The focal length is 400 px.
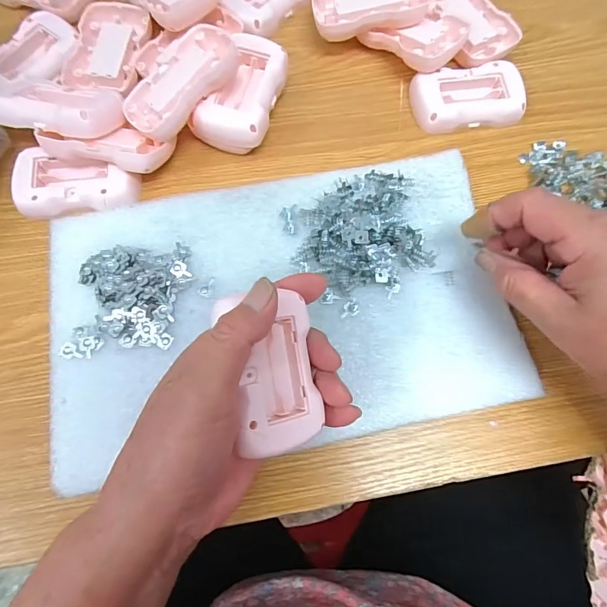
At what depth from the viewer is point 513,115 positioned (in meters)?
0.31

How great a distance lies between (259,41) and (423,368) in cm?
26.3

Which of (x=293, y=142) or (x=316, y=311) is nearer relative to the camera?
(x=316, y=311)

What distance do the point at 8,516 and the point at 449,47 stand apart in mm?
448

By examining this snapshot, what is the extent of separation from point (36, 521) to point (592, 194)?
440 millimetres

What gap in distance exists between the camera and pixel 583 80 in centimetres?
34.2

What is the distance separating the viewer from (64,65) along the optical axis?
317mm

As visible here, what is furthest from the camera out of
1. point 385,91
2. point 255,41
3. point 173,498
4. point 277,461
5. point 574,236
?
point 385,91

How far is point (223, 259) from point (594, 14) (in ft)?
1.30

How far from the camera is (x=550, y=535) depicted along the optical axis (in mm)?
382

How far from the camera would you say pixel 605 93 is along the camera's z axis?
0.34 metres

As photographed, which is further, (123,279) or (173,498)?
(123,279)

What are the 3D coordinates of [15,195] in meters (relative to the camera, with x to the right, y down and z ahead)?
(-0.206, -0.077, 0.286)

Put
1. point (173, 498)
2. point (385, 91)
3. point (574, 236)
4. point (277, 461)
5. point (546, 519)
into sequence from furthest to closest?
point (546, 519)
point (385, 91)
point (277, 461)
point (574, 236)
point (173, 498)

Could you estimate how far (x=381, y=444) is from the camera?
260 mm

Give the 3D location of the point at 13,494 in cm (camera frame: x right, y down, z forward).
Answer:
(-18.1, 12.0, 25.2)

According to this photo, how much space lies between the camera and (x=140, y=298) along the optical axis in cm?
26.6

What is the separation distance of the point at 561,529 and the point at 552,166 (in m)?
0.33

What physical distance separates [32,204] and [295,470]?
26.0 cm

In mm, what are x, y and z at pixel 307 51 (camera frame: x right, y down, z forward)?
(4, -219, 344)

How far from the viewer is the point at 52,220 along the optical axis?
287mm

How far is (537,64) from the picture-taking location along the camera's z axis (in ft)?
1.12
